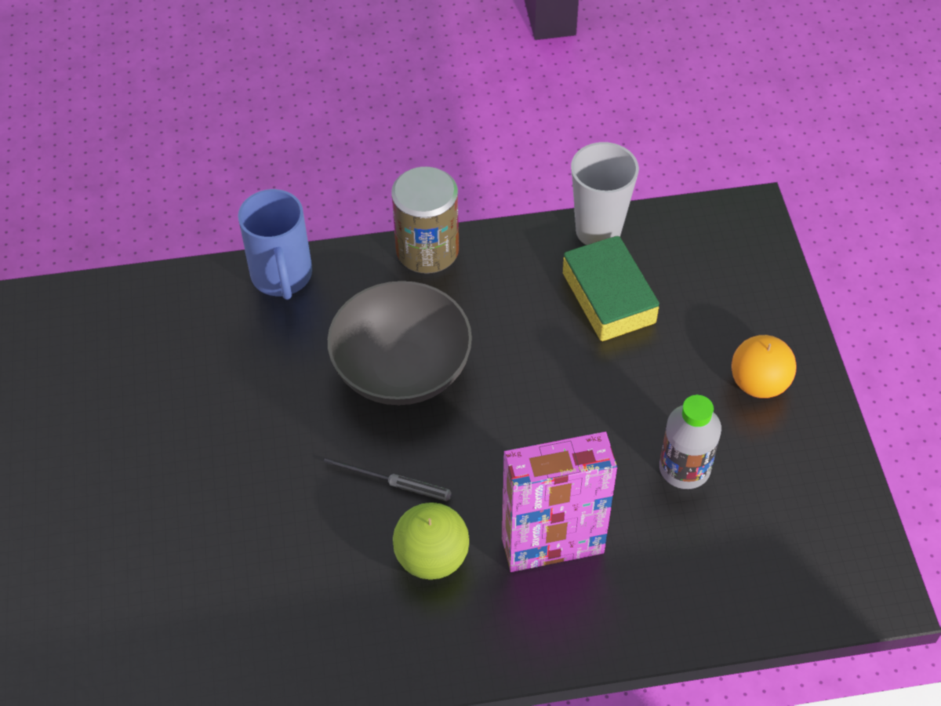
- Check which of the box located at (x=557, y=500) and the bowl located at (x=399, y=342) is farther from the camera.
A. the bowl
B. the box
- A.
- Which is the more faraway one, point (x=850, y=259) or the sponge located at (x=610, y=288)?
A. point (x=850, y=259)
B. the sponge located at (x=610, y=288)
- A.
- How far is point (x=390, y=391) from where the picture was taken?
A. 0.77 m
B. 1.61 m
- B.
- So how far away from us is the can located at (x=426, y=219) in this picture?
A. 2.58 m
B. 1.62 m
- B.
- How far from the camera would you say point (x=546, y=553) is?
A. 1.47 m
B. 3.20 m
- A.
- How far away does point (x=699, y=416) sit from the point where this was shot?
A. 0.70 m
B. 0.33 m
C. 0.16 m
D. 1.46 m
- D.
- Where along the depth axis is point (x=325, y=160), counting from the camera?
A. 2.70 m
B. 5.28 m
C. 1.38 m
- A.
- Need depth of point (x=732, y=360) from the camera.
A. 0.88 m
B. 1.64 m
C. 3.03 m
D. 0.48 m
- B.
